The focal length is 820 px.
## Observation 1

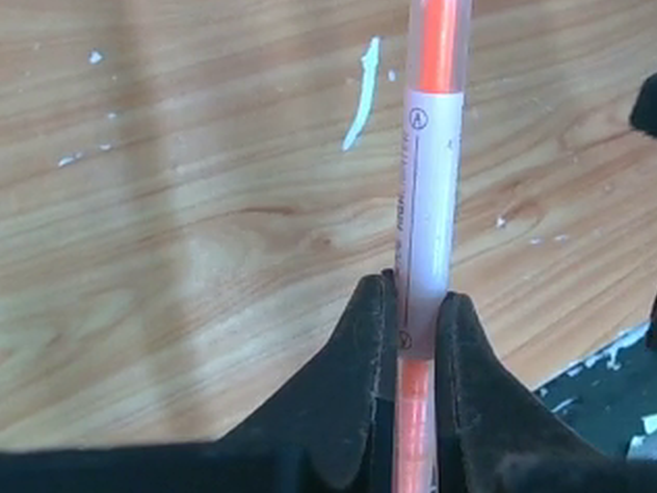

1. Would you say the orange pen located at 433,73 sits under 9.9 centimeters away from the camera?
No
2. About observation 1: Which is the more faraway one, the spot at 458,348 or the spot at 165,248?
The spot at 165,248
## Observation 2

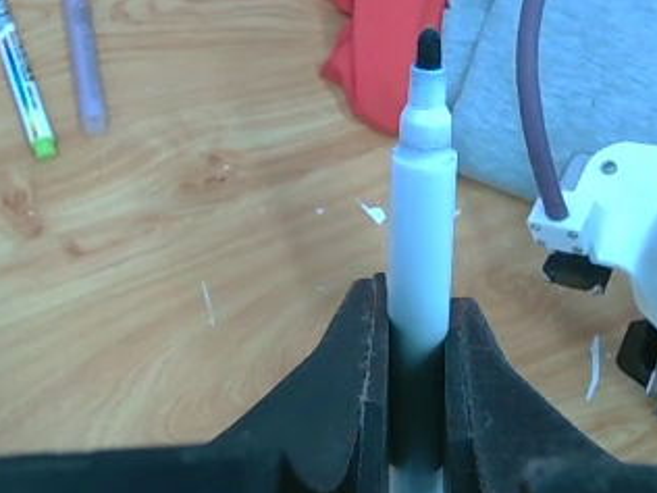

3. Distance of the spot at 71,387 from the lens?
37.4 centimeters
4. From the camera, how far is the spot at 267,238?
40.5 centimeters
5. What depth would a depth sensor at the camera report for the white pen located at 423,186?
10.5 centimeters
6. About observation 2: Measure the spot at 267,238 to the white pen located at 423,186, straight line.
30.3 centimeters
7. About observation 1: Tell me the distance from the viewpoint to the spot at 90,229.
20.6 centimeters
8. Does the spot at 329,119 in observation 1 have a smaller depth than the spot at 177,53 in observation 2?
Yes
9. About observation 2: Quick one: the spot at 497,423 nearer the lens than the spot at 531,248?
Yes
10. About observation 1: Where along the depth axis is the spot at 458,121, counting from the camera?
13.3 centimeters
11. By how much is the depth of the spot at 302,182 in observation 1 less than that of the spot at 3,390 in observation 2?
14.2 centimeters
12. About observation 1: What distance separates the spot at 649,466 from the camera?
3.3 centimeters
